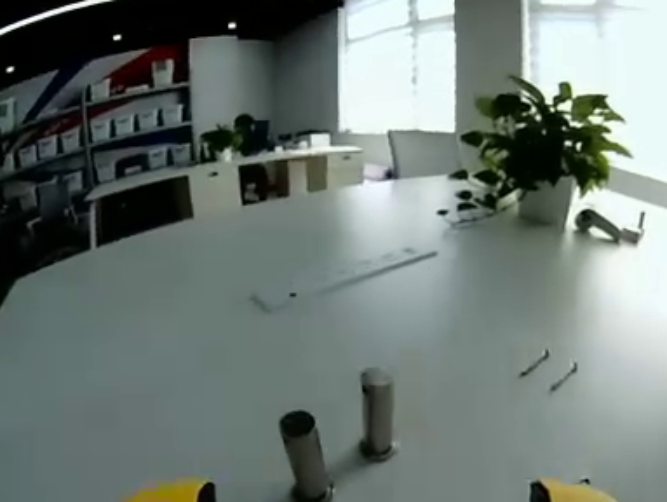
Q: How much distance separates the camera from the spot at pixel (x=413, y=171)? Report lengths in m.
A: 1.706 m
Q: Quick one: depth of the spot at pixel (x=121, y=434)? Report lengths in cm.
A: 23.5 cm
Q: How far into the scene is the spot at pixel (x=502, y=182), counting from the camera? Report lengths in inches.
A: 29.2 in
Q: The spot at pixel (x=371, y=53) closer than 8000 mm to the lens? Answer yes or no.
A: Yes
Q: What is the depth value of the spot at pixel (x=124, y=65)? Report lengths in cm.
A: 418.6 cm
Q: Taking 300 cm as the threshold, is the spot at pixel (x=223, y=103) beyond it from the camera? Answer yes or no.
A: Yes
